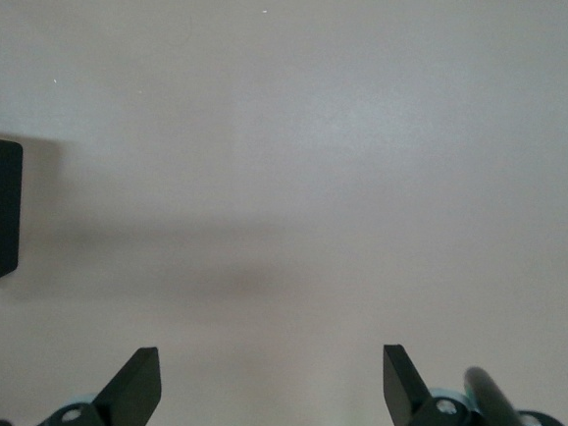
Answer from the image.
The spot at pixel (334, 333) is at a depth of 67.2 centimetres.
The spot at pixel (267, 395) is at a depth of 69.4 centimetres.
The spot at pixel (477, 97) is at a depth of 60.8 centimetres.
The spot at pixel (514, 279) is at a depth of 64.5 centimetres.
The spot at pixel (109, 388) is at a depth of 12.3 centimetres.
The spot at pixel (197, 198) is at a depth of 65.1 centimetres.
